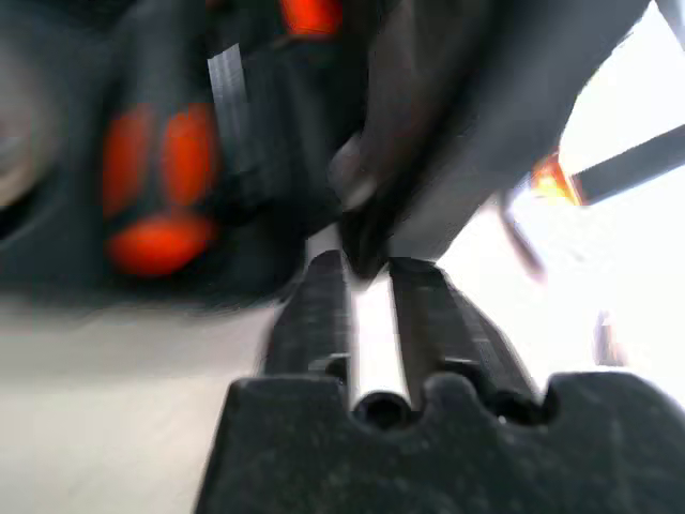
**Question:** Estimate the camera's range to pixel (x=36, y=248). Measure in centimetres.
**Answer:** 10.4 centimetres.

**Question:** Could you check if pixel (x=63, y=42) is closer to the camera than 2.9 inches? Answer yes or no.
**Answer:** No.

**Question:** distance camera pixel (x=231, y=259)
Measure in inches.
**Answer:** 5.3 inches.

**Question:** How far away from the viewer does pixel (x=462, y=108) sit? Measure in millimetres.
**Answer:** 81 millimetres.

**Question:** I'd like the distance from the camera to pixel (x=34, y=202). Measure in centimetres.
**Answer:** 10.6 centimetres.

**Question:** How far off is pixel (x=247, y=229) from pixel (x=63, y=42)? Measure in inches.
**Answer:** 3.0 inches.

